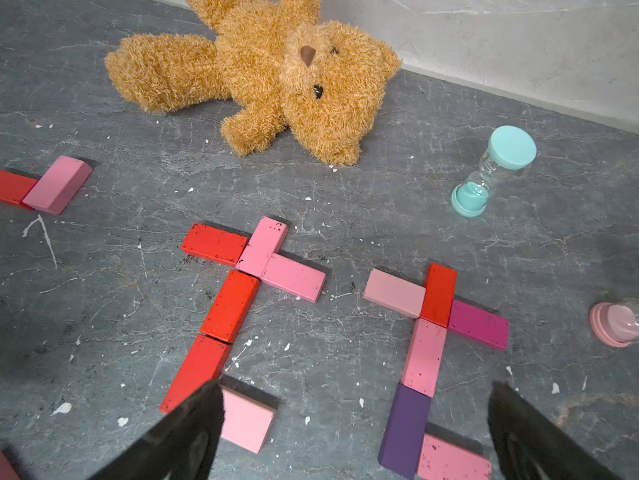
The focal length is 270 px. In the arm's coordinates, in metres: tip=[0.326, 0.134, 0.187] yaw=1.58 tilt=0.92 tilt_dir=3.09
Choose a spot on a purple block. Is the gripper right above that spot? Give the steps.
Purple block: pixel (405, 427)
Where the gripper would land: (343, 385)
Error right in the picture ≈ 0.054 m
Error up in the picture ≈ -0.028 m
Picture right, in the arm's axes = (cos(yaw), sin(yaw)) = (cos(1.58), sin(1.58)) = (-0.009, 1.000)
Picture up, in the arm's axes = (-sin(yaw), cos(yaw)) = (-1.000, -0.009)
Move = error right × picture right + error up × picture up = 0.054 × (-0.009, 1.000) + (-0.028) × (-1.000, -0.009) = (0.028, 0.054) m
Goal = tip + move = (0.326, 0.134) + (0.028, 0.054) = (0.354, 0.188) m
Distance to move = √(0.028² + 0.054²) = 0.061 m
Lined up (within 0.02 m)? 0.061 ≥ 0.02, so no
